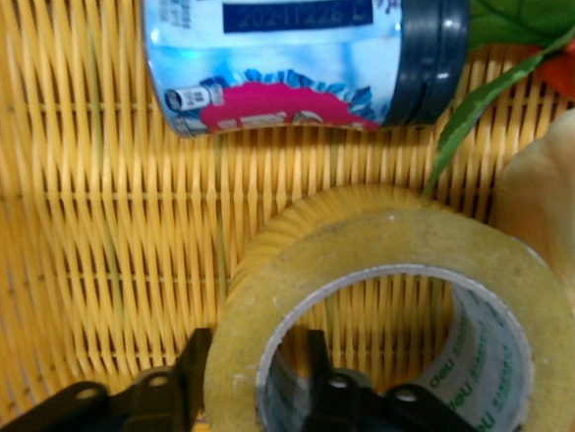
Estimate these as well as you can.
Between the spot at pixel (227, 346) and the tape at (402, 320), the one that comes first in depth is the spot at pixel (227, 346).
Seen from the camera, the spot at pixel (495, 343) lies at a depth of 124mm.
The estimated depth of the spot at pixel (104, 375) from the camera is 168mm.
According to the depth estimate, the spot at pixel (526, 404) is 114mm from the camera.
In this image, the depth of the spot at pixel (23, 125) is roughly 137mm.
